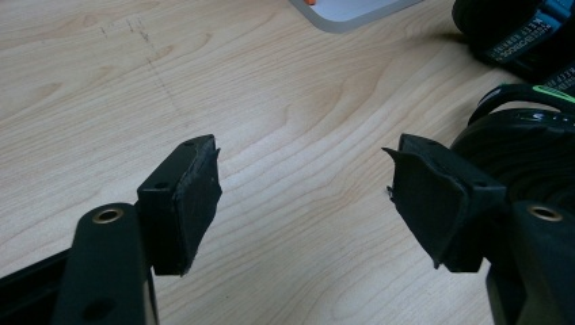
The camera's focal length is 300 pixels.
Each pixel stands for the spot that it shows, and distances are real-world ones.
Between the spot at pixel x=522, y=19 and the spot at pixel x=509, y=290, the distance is 238 mm.
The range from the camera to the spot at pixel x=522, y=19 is 214 mm.
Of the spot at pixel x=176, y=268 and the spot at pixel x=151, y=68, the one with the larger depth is the spot at pixel x=151, y=68.
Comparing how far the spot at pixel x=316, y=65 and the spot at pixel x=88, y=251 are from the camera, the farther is the spot at pixel x=316, y=65.
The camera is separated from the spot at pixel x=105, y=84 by 210 mm.
